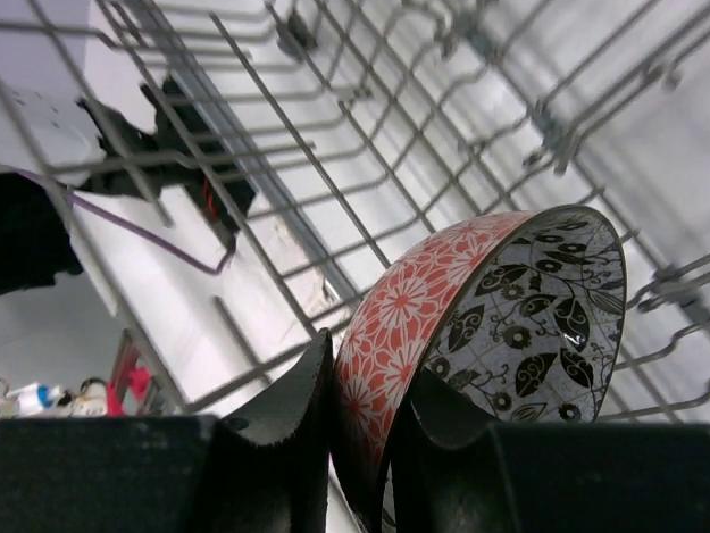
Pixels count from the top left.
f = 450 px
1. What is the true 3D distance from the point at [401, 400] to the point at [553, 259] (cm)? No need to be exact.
About 10 centimeters, straight-line.
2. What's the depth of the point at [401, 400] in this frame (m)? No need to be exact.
It's roughly 0.09 meters from the lens.
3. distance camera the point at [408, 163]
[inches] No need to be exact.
The camera is 14 inches from the point at [408, 163].
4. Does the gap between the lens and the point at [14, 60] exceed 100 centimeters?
nope
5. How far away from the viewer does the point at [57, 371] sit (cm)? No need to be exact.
Approximately 188 centimeters.
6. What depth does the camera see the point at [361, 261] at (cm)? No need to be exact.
About 42 centimeters.
